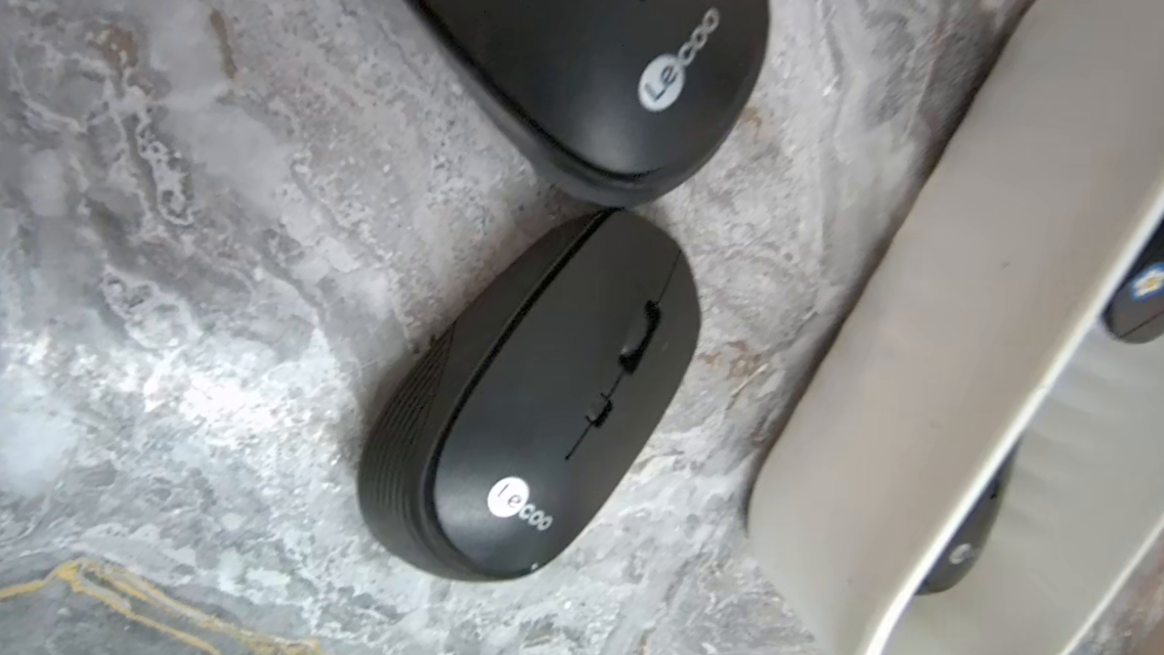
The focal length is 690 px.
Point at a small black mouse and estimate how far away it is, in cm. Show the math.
Location: (516, 422)
Opposite edges: (408, 561), (665, 234)
Apparent span = √((665 - 408)² + (561 - 234)²) = 416 px
Physical span ≈ 9.2 cm
Depth = focal length · physical span / apparent span = 690 · 9.2 / 416 = 15.3 cm
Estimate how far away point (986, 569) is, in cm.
28.4
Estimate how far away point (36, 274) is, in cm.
12.1
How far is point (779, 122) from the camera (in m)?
0.185
